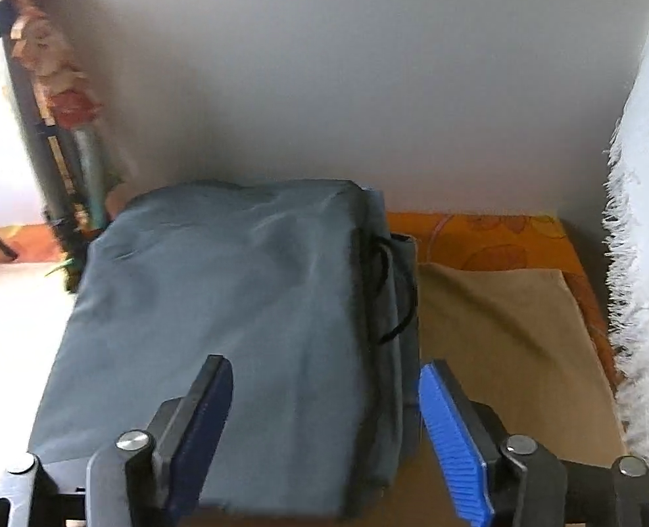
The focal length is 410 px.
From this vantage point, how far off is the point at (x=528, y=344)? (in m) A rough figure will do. The depth of the point at (x=528, y=344) is 0.31 m.
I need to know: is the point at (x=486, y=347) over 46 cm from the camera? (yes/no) no
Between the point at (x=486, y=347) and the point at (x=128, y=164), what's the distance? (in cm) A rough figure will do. The estimated distance from the point at (x=128, y=164) to the point at (x=486, y=347) is 41 cm.
